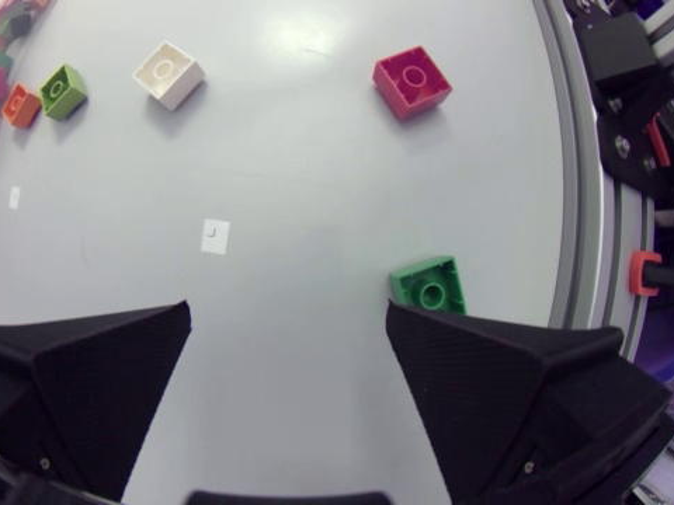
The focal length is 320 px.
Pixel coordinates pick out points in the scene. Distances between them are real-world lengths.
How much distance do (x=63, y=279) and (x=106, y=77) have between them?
0.502ft

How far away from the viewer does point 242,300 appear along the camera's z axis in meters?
0.169

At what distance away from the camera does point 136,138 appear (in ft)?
0.534

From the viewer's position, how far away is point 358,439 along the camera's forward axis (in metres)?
0.174

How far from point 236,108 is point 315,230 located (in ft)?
0.281

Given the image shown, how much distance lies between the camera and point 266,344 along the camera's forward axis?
17.0 centimetres

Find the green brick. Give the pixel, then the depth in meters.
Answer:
(428, 285), 0.149 meters

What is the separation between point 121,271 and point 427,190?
0.624ft

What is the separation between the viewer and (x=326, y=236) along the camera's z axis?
6.69 inches

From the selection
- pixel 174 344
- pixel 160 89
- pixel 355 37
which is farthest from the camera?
pixel 355 37

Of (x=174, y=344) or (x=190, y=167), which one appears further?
(x=190, y=167)

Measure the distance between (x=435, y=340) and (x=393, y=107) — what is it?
0.132 meters

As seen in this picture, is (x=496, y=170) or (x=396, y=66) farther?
(x=496, y=170)

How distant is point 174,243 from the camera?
166mm

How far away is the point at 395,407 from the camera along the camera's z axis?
174mm

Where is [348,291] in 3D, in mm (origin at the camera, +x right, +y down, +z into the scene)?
(7, 21, 171)

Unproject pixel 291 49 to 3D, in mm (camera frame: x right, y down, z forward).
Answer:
(-24, -124, 166)

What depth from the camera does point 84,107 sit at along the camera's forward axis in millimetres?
159
